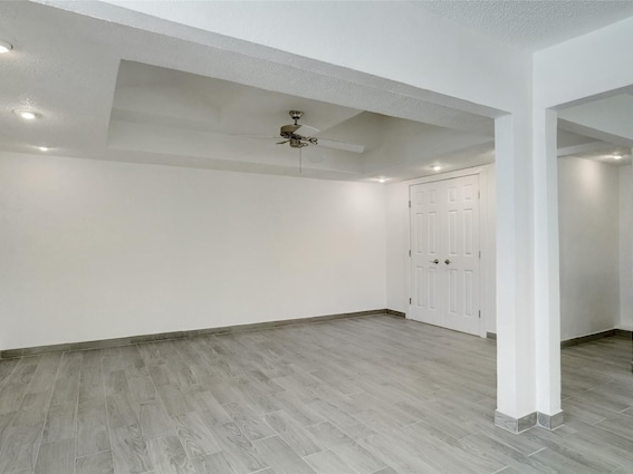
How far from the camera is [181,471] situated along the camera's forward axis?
7.15ft

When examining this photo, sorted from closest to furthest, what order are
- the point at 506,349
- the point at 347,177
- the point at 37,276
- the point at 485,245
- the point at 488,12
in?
the point at 488,12
the point at 506,349
the point at 37,276
the point at 485,245
the point at 347,177

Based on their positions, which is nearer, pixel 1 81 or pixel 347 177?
pixel 1 81

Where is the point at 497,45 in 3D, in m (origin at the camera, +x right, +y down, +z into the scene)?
(1.22, -1.29, 2.55)

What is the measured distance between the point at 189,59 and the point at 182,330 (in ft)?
13.3

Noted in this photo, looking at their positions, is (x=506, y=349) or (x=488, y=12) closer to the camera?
(x=488, y=12)

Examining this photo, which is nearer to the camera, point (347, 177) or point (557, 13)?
point (557, 13)

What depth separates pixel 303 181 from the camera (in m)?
6.19

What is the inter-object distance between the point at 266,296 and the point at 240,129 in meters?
2.55

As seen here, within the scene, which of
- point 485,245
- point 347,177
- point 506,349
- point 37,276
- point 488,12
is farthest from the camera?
point 347,177

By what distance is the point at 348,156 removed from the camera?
19.5ft

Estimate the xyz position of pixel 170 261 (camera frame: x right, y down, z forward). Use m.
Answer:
(-2.02, 0.34, 5.18)

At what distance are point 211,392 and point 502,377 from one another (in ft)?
7.80

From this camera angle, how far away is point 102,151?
14.2 ft

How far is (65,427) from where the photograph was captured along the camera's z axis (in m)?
2.68

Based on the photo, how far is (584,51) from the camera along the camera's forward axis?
2.48 metres

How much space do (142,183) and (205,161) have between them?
0.93 m

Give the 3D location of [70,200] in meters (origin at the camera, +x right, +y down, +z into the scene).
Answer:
(-3.05, -0.46, 4.63)

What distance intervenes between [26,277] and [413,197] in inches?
220

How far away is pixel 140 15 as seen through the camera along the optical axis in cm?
141

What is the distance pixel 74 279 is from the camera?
15.2ft

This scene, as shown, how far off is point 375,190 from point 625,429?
4955mm

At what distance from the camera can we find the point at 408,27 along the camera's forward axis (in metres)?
2.09
